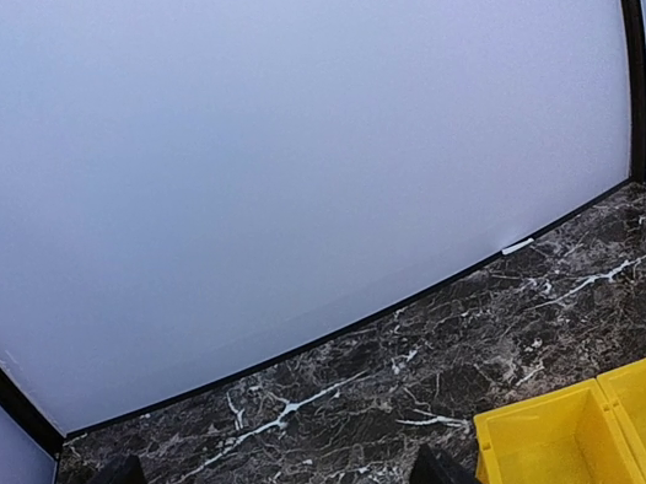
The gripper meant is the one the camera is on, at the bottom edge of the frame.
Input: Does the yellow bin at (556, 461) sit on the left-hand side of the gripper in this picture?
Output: nope
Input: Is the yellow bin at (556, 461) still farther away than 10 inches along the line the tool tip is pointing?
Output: nope
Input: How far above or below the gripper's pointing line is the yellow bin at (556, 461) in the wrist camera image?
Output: down: 8.3 inches
